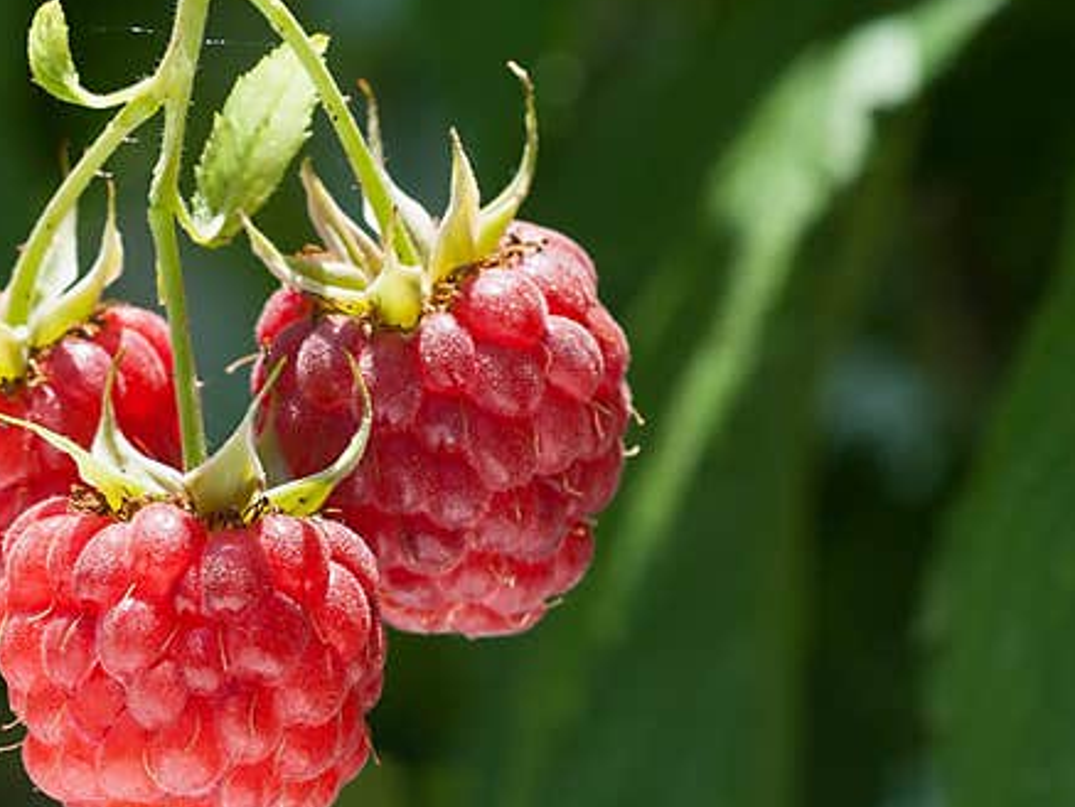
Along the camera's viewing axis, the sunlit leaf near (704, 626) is 30 centimeters out.
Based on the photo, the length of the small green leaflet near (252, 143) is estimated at 1 centimeter.
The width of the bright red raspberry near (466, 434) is 2 centimeters.
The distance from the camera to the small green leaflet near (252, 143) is 20 centimeters.
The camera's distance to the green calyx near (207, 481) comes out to 21 centimeters.
